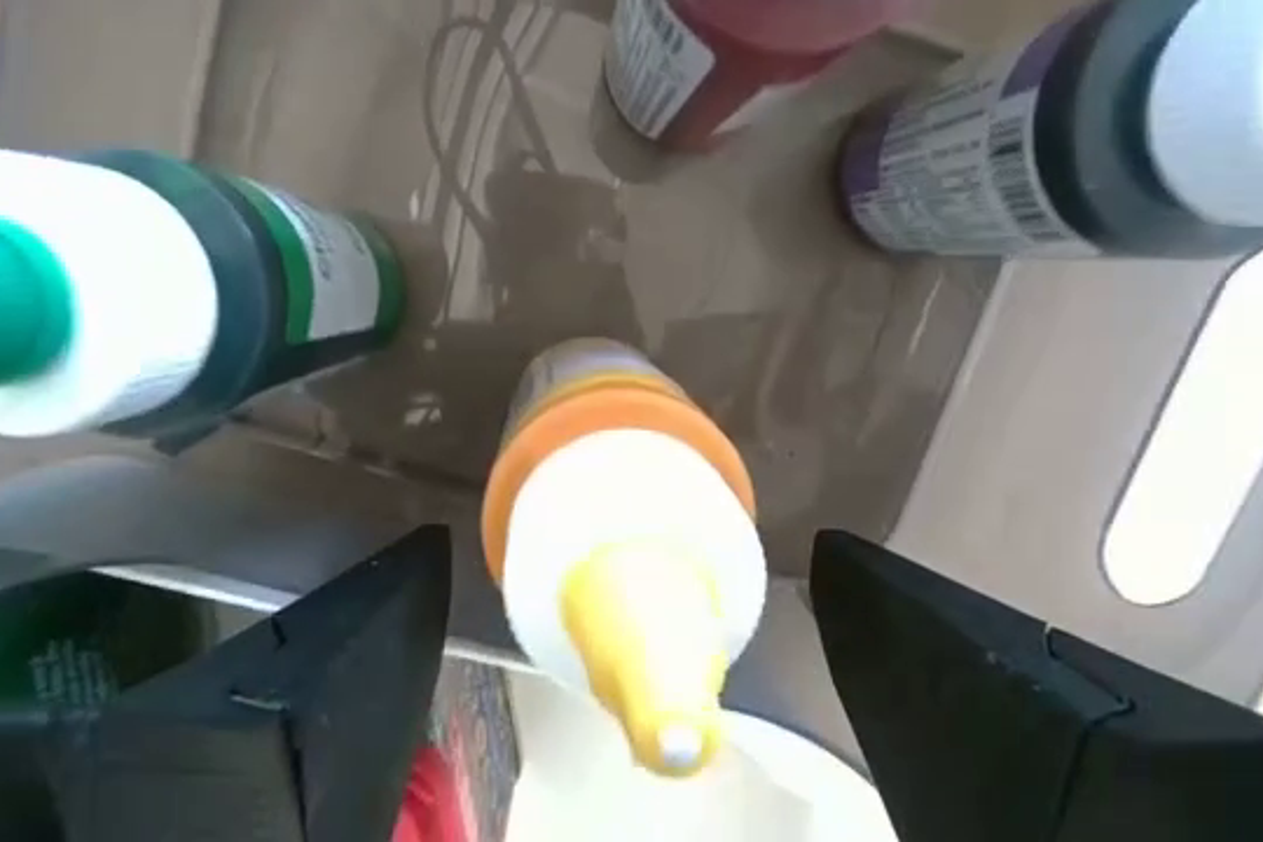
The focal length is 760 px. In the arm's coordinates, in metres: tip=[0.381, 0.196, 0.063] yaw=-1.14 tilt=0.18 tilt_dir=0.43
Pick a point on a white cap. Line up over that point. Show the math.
White cap: pixel (1236, 108)
Going straight down, the gripper lands at: (628, 560)
Gap right in the image ≈ 0.056 m
Gap up in the image ≈ 0.055 m
Image right, in the arm's axes = (cos(yaw), sin(yaw)) = (cos(-1.14), sin(-1.14)) = (0.418, -0.909)
Image up, in the arm's axes = (-sin(yaw), cos(yaw)) = (0.909, 0.418)
Move = gap right × image right + gap up × image up = 0.056 × (0.418, -0.909) + 0.055 × (0.909, 0.418) = (0.073, -0.028) m
New position = tip + move = (0.381, 0.196) + (0.073, -0.028) = (0.454, 0.168) m
Distance to move = √(0.073² + (-0.028)²) = 0.078 m
Lined up before the move (within 0.02 m)? 0.078 ≥ 0.02, so no
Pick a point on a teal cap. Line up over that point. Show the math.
Teal cap: pixel (64, 291)
Going straight down, the gripper lands at: (628, 560)
Gap right in the image ≈ -0.054 m
Gap up in the image ≈ 0.038 m
Image right, in the arm's axes = (cos(yaw), sin(yaw)) = (cos(-1.14), sin(-1.14)) = (0.418, -0.909)
Image up, in the arm's axes = (-sin(yaw), cos(yaw)) = (0.909, 0.418)
Move = gap right × image right + gap up × image up = -0.054 × (0.418, -0.909) + 0.038 × (0.909, 0.418) = (0.012, 0.065) m
New position = tip + move = (0.381, 0.196) + (0.012, 0.065) = (0.393, 0.261) m
Distance to move = √(0.012² + 0.065²) = 0.066 m
Lined up before the move (within 0.02 m)? 0.066 ≥ 0.02, so no
